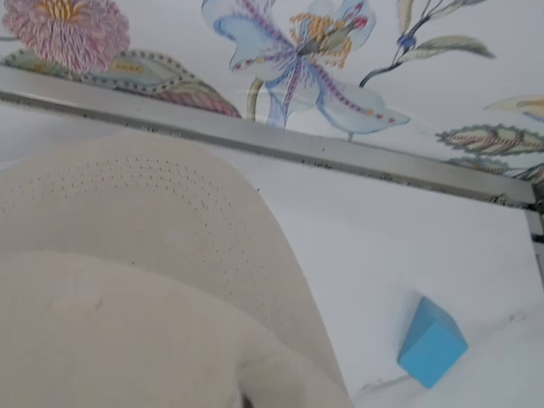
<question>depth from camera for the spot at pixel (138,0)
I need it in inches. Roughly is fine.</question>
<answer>12 inches</answer>
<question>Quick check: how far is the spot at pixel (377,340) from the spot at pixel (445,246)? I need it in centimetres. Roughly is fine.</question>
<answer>10 centimetres</answer>
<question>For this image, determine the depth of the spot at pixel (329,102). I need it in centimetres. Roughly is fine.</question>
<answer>41 centimetres</answer>
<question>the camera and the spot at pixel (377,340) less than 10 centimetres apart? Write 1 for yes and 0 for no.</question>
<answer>0</answer>
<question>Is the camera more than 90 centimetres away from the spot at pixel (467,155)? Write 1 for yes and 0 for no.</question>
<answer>0</answer>
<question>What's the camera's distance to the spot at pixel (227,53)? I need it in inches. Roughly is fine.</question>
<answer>14 inches</answer>
